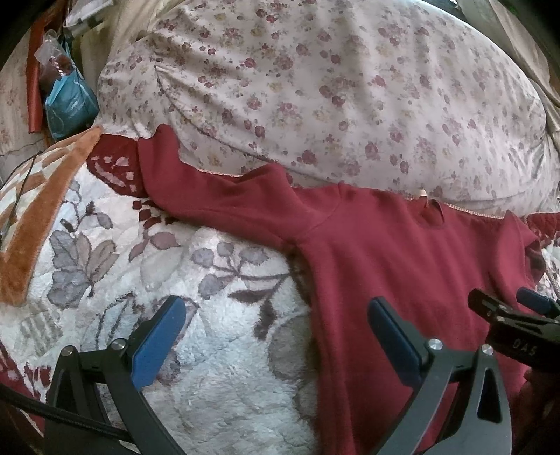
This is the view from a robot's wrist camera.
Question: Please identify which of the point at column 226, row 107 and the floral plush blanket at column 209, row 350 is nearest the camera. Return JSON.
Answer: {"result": "floral plush blanket at column 209, row 350"}

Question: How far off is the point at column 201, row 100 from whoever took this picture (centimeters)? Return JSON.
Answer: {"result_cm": 34.2}

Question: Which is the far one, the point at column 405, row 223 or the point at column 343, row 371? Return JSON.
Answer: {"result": "point at column 405, row 223"}

